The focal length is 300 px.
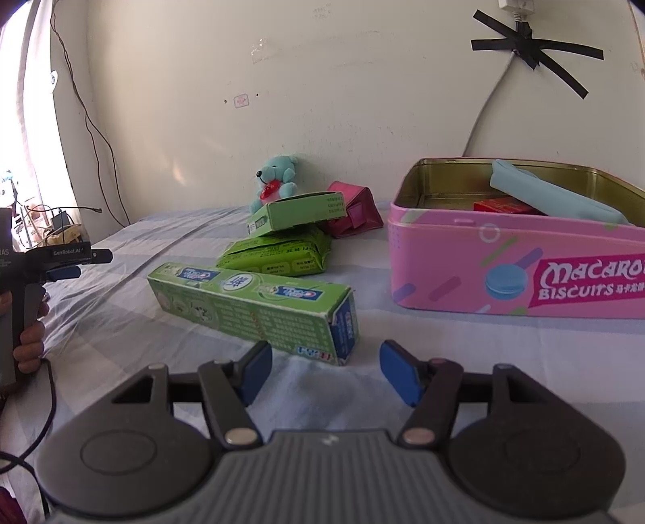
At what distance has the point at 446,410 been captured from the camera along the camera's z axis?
65 mm

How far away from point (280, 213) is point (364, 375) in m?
0.166

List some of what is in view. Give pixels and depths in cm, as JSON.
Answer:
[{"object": "green carton", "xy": [298, 216], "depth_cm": 27.2}, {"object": "light blue pouch", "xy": [552, 194], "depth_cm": 25.4}, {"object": "red box", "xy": [504, 206], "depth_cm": 30.7}, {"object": "green packet", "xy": [278, 252], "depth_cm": 26.8}, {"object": "green toothpaste box", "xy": [250, 306], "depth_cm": 18.0}, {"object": "magenta pouch", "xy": [355, 212], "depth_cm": 34.2}]

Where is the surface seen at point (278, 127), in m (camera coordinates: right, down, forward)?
(-0.094, -0.271, 0.487)

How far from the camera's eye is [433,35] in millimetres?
317

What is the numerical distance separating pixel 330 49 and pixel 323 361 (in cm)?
46.6

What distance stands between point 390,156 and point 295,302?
0.371m

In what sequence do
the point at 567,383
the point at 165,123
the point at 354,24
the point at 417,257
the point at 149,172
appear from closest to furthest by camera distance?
the point at 567,383 < the point at 417,257 < the point at 354,24 < the point at 165,123 < the point at 149,172

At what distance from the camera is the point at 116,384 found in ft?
0.576

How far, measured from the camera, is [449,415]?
0.064m

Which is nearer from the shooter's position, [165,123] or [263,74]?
[263,74]

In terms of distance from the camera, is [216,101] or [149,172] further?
[149,172]

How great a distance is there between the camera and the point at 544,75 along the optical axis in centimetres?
28.2

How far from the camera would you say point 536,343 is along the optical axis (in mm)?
152

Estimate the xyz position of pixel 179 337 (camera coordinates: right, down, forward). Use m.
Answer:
(-0.123, 0.048, 0.219)

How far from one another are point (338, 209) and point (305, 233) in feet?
0.132

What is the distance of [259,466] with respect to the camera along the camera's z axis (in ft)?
0.154

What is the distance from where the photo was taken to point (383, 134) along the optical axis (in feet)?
1.422
